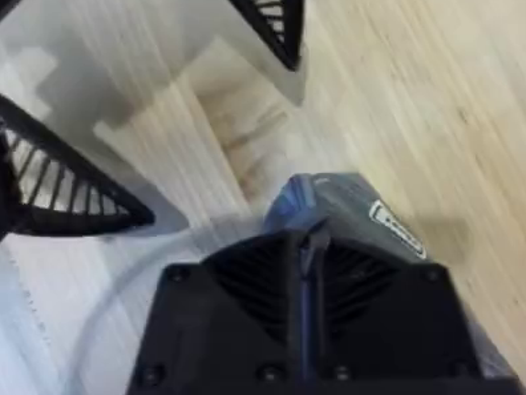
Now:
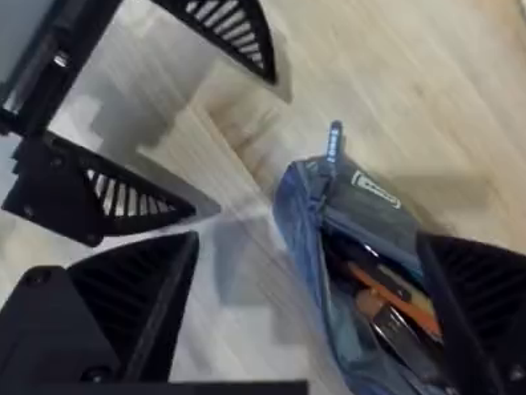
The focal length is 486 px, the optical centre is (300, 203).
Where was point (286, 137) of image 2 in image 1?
[290, 143]
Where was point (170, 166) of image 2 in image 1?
[136, 156]
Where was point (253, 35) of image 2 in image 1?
out of view
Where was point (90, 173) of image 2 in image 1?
[10, 135]
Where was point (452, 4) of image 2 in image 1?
[515, 21]
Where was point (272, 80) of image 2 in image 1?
[293, 63]
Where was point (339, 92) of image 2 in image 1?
[365, 100]
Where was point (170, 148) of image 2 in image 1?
[140, 133]
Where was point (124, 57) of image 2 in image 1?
[101, 8]
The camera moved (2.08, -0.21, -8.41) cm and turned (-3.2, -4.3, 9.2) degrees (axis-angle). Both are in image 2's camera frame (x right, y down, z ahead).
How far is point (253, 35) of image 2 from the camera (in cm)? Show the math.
Match in image 1: out of view, so can't triangulate
Depth by eye ≈ 30.0 cm
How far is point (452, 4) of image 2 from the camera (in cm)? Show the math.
Match in image 1: (515, 21)
Lens distortion: small
Corrected for the turn = (515, 21) rotated by (3.2, 4.3, -9.2) degrees = (530, -55)
Parallax in x = 530 - 452 = 78 px
Pixels from centre = 530 - 300 = 230 px
Depth = (focal length × move right - pixels from centre × move ahead) / parallax = (486 × 2.08 - 230 × (-8.41)) / 78 = (1010.88 - (-1934.3)) / 78 = 2945.18 / 78 = 37.8 cm
